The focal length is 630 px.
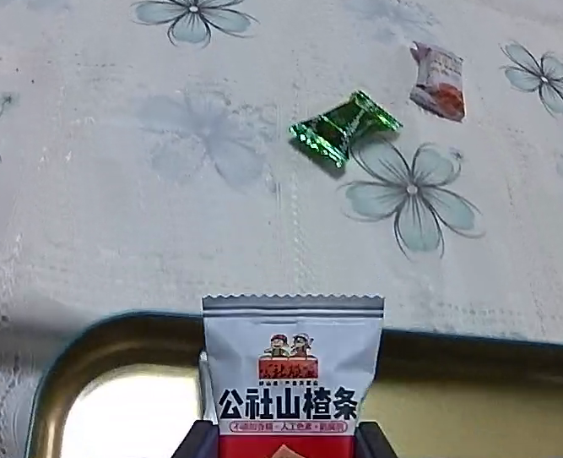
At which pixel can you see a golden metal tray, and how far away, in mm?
(117, 381), 235 mm

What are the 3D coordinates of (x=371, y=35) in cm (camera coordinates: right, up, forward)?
(6.1, 13.3, 41.4)

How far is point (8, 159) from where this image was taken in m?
0.30

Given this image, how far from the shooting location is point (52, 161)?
301 millimetres

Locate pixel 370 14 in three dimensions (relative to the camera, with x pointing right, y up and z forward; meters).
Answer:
(0.062, 0.153, 0.429)

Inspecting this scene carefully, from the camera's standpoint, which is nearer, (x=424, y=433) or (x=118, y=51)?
(x=424, y=433)

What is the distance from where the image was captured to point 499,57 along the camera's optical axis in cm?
43.8

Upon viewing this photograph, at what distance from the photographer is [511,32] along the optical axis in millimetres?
463

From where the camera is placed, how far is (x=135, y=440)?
224 millimetres

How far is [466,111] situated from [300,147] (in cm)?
12.3

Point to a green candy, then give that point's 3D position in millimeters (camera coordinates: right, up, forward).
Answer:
(343, 130), at (33, 53, 332)

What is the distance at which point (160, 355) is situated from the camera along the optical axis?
0.24 meters

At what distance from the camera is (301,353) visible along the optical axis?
14.4 cm

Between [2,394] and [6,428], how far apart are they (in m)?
0.02

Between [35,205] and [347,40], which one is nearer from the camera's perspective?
[35,205]

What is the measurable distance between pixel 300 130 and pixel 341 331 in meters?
0.20

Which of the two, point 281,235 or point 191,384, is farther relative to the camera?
point 281,235

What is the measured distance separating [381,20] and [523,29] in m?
0.14

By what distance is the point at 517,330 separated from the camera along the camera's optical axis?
0.979 feet
